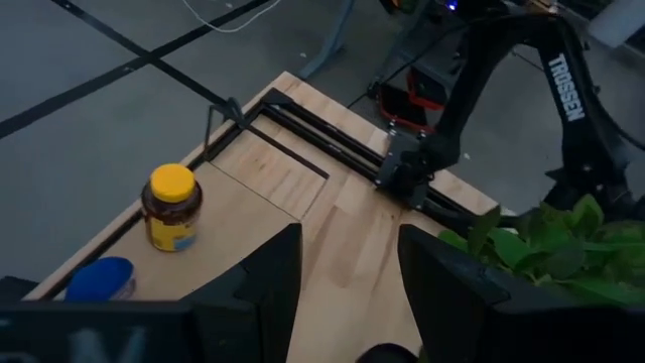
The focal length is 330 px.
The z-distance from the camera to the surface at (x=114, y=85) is 169.0 cm.
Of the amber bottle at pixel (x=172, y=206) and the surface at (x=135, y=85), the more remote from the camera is the surface at (x=135, y=85).
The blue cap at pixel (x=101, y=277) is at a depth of 33.8 cm.
